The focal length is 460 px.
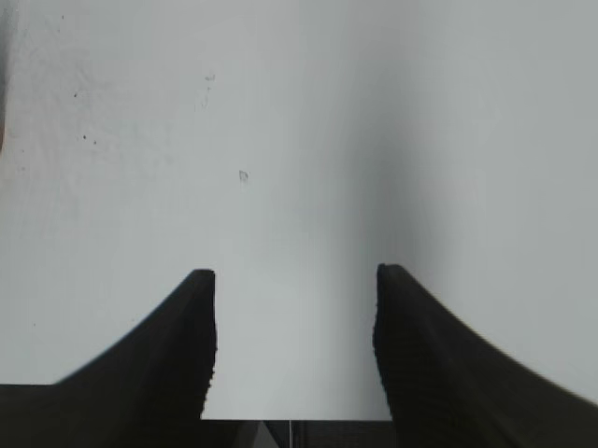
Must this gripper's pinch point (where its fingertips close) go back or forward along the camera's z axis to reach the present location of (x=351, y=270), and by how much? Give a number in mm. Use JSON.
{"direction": "forward", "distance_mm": 231}

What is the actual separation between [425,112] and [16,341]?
14.39 inches

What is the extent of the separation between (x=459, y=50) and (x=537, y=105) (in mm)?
73

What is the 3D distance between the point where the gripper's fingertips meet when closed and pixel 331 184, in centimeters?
24.2

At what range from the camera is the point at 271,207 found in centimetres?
35.9

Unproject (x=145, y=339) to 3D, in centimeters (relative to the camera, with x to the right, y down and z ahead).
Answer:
(-2.8, 2.4, 8.4)

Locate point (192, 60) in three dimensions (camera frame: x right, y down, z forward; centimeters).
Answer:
(-8.8, -11.9, 37.2)

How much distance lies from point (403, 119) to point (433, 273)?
0.122 m

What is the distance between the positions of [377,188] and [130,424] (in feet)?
1.014

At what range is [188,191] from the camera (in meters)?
0.363

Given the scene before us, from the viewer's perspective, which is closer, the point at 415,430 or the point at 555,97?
the point at 415,430

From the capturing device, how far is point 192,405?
0.098 m

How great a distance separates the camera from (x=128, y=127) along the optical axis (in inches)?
14.55

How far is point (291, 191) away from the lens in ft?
1.179

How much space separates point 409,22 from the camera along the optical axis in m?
0.367

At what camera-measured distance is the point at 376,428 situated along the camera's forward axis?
0.350 meters

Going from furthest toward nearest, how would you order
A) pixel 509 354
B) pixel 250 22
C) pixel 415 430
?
pixel 250 22
pixel 509 354
pixel 415 430

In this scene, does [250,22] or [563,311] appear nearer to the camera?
[563,311]

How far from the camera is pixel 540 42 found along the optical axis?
36.0cm

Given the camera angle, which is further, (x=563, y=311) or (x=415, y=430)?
(x=563, y=311)

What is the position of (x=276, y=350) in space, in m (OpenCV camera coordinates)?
(-0.019, 0.109, 0.350)

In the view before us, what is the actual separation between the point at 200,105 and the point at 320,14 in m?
0.121

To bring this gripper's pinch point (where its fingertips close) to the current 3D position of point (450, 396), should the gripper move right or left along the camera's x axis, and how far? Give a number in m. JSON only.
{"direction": "right", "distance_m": 0.023}

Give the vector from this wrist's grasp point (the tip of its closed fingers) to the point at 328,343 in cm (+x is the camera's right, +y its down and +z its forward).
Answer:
(2.2, 7.9, 22.8)

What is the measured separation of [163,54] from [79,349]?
242 millimetres

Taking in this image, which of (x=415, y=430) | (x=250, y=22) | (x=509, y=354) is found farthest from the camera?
(x=250, y=22)

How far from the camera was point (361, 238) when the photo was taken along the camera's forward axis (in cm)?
35.4
